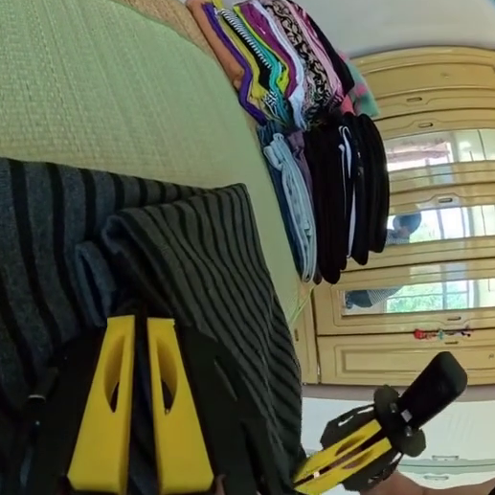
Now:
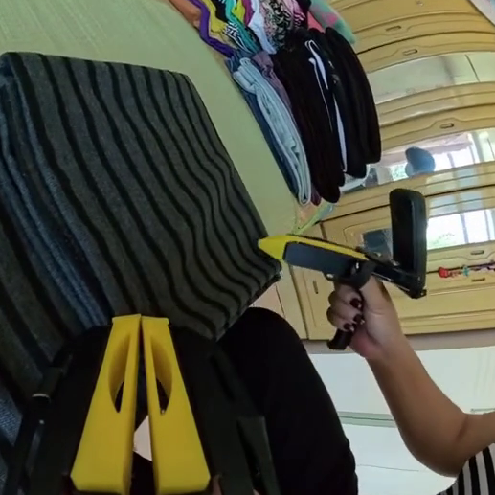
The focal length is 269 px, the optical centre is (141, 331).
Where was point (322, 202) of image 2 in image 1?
[322, 282]
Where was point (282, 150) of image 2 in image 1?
[296, 231]
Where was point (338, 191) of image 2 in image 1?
[339, 273]
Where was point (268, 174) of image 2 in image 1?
[282, 258]
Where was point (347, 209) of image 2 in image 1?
hidden
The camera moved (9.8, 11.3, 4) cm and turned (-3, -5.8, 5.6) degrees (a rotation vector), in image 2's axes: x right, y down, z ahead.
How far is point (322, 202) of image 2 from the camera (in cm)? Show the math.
Same point in image 1: (322, 282)
Lens distortion: too large to triangulate
Estimated depth ≈ 60.8 cm
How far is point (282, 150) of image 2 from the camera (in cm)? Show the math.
Same point in image 1: (296, 231)
Lens distortion: too large to triangulate
Estimated depth ≈ 55.6 cm
